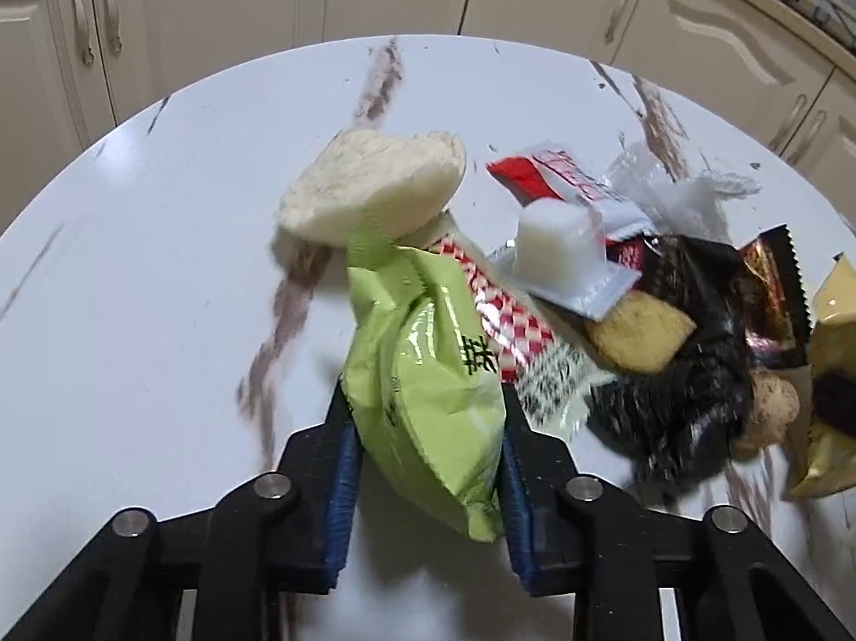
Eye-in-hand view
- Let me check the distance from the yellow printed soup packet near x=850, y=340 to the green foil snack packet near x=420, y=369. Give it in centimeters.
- Straight-line distance, the yellow printed soup packet near x=850, y=340 to the green foil snack packet near x=420, y=369: 16.6cm.
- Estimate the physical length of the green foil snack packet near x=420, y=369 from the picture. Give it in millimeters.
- In the real world, the longest dimension of the green foil snack packet near x=420, y=369 is about 53mm.
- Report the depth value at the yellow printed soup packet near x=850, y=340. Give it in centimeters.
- The yellow printed soup packet near x=850, y=340 lies at roughly 13.4cm from the camera.
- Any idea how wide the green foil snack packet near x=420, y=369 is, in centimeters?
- The green foil snack packet near x=420, y=369 has a width of 3.3cm.
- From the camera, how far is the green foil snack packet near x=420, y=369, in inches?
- The range from the camera to the green foil snack packet near x=420, y=369 is 3.7in.
